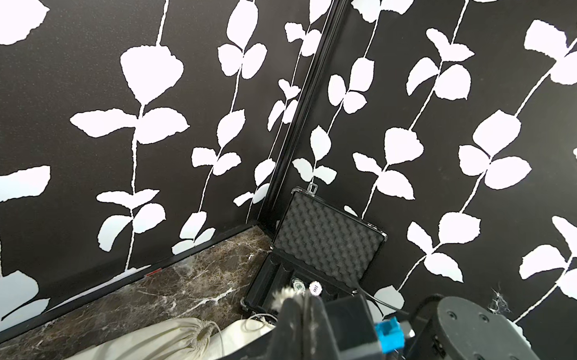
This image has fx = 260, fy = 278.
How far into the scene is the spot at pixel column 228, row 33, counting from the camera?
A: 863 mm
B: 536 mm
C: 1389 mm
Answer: B: 536 mm
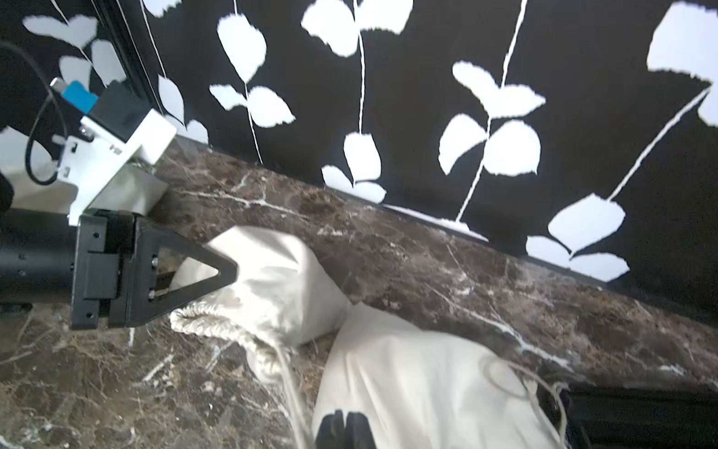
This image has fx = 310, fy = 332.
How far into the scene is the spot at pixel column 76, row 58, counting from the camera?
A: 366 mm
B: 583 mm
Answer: B: 583 mm
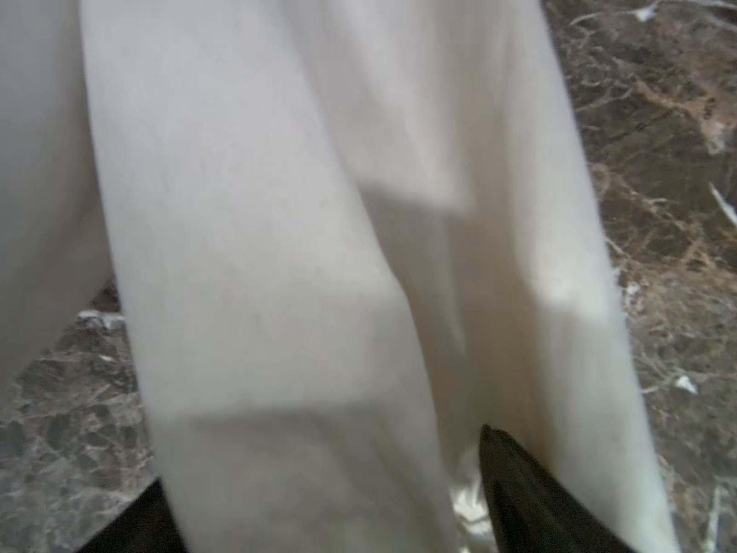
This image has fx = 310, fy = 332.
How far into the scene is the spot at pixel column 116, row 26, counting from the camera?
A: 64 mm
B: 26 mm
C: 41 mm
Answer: A: 64 mm
